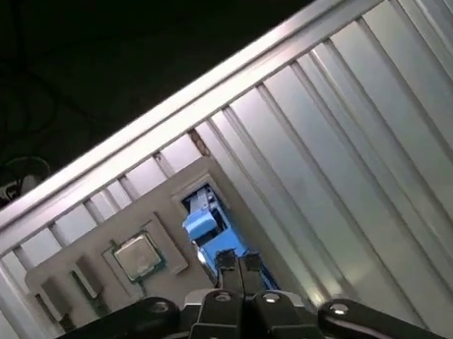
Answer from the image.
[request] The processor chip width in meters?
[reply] 0.033 metres
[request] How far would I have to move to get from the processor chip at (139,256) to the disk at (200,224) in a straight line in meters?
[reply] 0.160 metres
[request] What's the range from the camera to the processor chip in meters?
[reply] 0.346 metres
